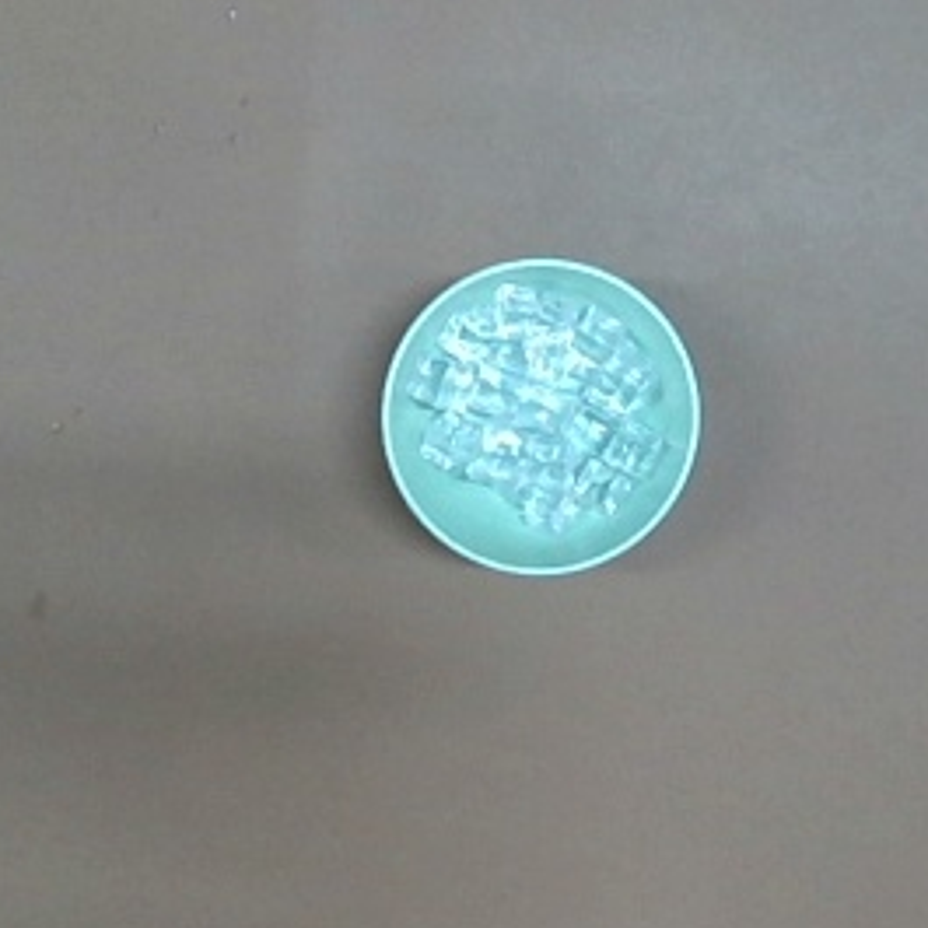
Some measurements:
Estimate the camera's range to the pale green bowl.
59.8 centimeters from the camera.
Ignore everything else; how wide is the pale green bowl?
13.5 centimeters or so.
